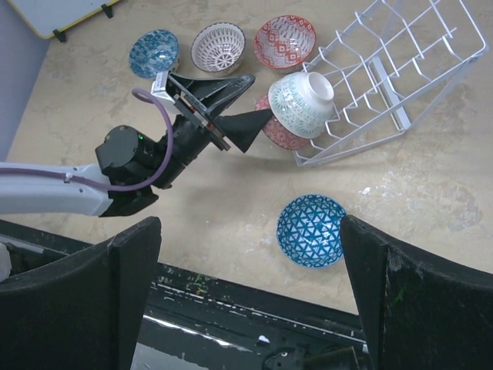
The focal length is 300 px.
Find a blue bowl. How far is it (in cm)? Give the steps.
Pixel: (309, 223)
Edges: (307, 266), (314, 194)
Size in the image = sqrt((314 - 307)^2 + (266 - 194)^2) = 72 px
Actual size ≈ 11.5 cm
Depth = focal length * actual size / size in the image = 300 * 11.5 / 72 = 47.9 cm
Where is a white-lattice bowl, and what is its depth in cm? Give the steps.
Pixel: (218, 48)
Edges: (208, 73), (229, 23)
Size in the image = sqrt((229 - 208)^2 + (73 - 23)^2) = 54 px
Actual size ≈ 10.7 cm
Depth = focal length * actual size / size in the image = 300 * 10.7 / 54 = 59.4 cm
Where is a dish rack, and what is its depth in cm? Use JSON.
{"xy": [404, 52], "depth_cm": 56.5}
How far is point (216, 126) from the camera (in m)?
0.404
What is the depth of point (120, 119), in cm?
69.3
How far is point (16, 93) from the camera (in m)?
0.777
